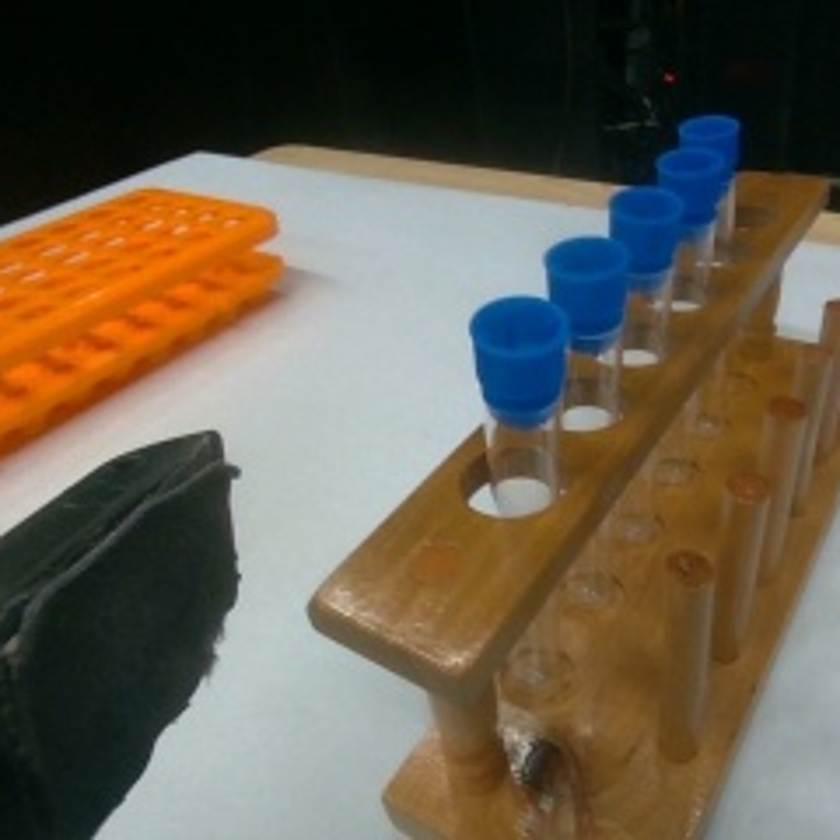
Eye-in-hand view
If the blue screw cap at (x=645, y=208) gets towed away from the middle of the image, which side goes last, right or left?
left
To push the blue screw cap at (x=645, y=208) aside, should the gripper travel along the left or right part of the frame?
right
